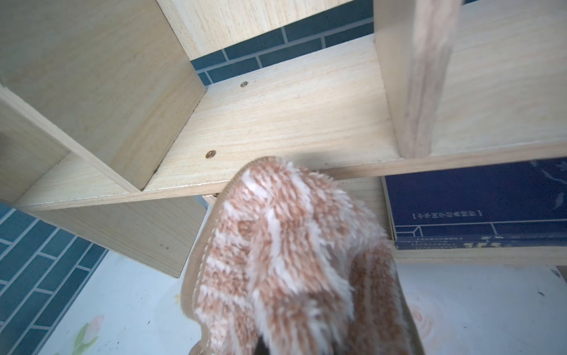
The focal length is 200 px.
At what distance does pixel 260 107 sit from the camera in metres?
0.180

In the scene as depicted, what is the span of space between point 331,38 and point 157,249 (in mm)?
458

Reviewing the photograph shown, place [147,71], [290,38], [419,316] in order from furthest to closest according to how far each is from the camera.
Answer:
[290,38], [419,316], [147,71]

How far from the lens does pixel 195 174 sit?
5.92 inches

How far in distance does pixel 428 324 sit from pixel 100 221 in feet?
1.477

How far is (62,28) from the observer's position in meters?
0.118

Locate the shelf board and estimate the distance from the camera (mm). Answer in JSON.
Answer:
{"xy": [276, 123], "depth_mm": 158}

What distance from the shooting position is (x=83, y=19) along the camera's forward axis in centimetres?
12.8

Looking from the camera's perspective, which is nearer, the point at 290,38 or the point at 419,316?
the point at 419,316

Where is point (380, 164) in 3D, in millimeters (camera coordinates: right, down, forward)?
(50, -8, 102)

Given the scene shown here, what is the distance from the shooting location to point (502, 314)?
236 mm

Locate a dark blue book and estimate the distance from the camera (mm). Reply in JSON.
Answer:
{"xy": [476, 209], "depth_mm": 181}

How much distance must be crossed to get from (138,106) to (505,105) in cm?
23.2

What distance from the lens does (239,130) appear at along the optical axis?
16.9cm

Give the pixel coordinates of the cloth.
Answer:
[282, 246]

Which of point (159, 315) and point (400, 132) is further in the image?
point (159, 315)

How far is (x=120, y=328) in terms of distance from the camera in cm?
37.6

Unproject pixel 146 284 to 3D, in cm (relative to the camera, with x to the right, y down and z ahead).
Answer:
(-28.8, 20.3, 41.8)

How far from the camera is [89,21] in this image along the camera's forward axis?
13.1 cm

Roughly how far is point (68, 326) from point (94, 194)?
459 mm
